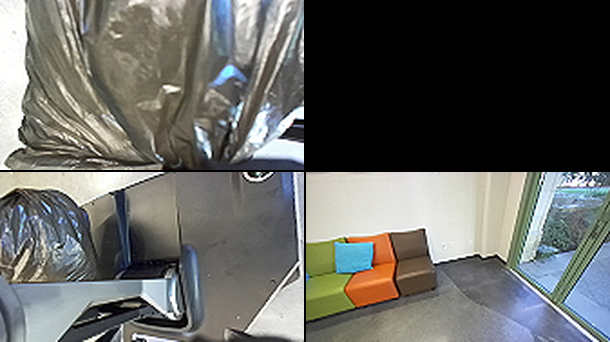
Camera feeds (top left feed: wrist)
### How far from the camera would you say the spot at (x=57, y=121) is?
around 15.9 cm

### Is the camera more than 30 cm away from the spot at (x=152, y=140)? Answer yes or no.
no

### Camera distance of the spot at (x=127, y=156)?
around 14.3 cm

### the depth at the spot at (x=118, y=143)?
around 14.3 cm

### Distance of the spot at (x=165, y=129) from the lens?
around 13.1 cm

